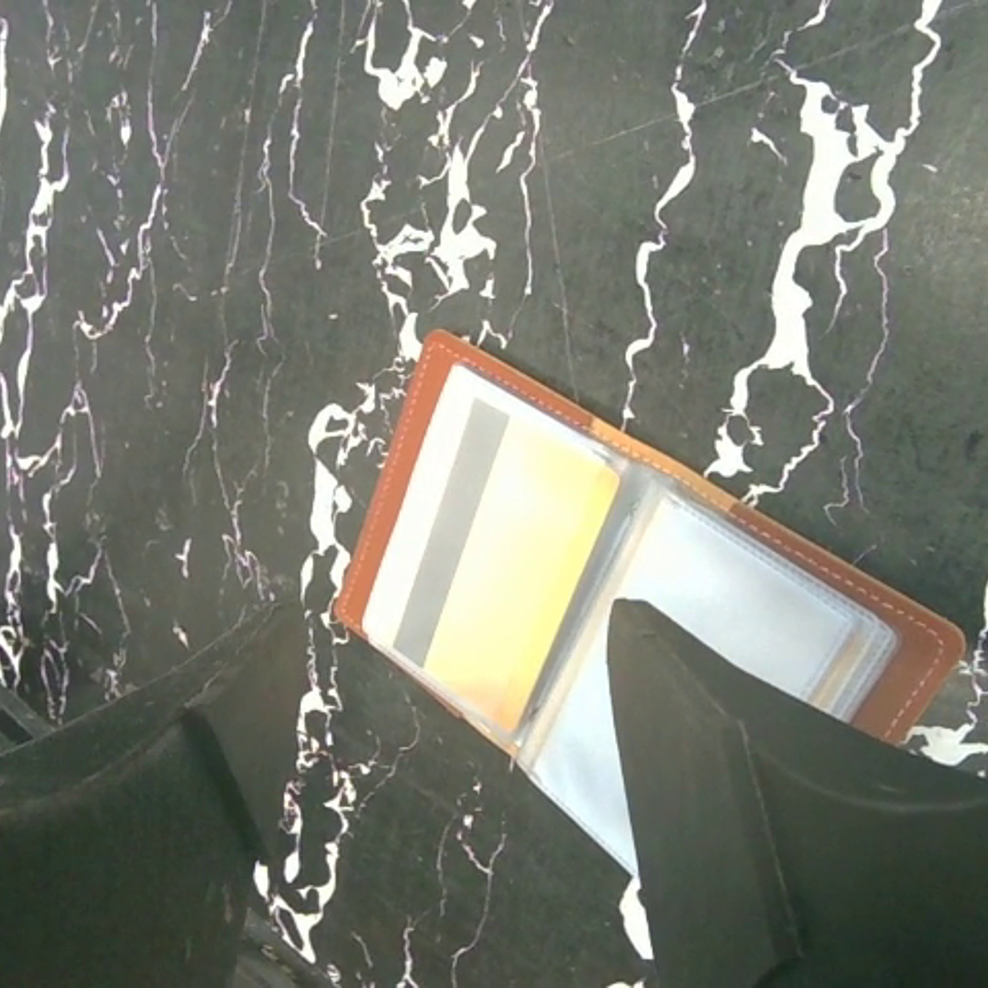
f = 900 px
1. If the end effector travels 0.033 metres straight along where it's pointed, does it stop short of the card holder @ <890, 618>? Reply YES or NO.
NO.
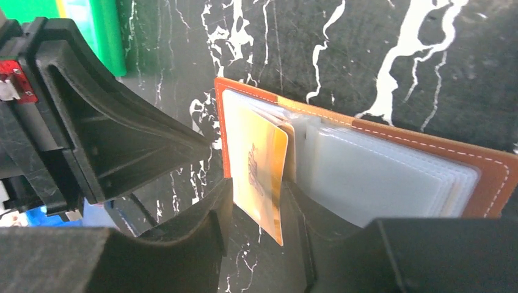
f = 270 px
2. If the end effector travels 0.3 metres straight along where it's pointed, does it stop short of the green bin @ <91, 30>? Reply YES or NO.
NO.
